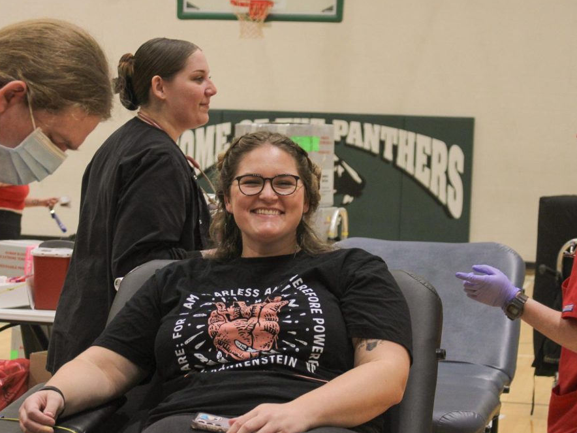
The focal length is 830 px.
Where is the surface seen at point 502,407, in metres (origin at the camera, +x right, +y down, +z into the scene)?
(1.11, 0.99, 4.33)

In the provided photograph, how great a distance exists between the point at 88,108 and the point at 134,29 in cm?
765

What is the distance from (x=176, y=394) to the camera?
1.74 metres

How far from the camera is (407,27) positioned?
806cm

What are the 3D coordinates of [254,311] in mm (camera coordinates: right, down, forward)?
(-71, 202, 1765)

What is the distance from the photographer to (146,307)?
1.86 m

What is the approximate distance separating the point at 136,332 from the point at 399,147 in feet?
21.0

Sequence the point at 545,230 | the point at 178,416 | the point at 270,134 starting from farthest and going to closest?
1. the point at 545,230
2. the point at 270,134
3. the point at 178,416

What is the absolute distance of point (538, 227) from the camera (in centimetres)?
445

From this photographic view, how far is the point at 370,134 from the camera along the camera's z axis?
26.5 feet

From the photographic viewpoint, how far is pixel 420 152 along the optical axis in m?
7.97

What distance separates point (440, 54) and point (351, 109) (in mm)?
978

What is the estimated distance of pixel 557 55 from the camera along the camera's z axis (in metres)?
7.76

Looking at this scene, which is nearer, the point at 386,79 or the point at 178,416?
the point at 178,416

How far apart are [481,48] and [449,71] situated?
354 millimetres

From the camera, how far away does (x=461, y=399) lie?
2219 millimetres

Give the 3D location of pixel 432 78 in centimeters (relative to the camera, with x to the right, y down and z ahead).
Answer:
(137, -132, 802)

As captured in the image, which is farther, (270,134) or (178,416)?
(270,134)

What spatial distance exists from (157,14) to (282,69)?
142 centimetres

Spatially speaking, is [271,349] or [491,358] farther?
[491,358]

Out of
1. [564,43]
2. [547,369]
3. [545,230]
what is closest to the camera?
[547,369]

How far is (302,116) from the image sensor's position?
8.27m

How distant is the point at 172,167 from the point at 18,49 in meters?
0.93
